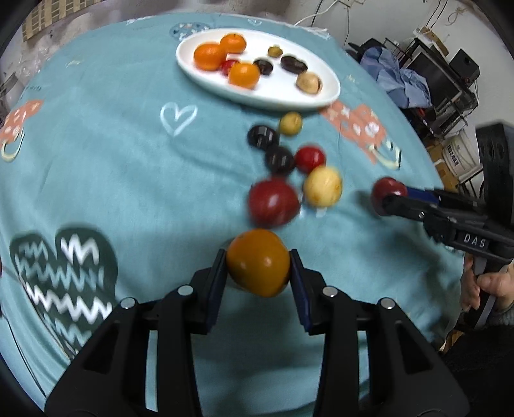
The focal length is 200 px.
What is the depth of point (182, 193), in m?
0.16
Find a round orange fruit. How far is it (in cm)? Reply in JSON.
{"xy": [209, 55], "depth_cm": 19.9}
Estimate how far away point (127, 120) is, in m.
0.17
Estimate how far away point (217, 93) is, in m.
0.20
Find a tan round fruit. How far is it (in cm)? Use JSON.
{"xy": [323, 183], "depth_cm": 16.1}
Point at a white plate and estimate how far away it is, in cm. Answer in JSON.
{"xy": [275, 91], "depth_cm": 24.0}
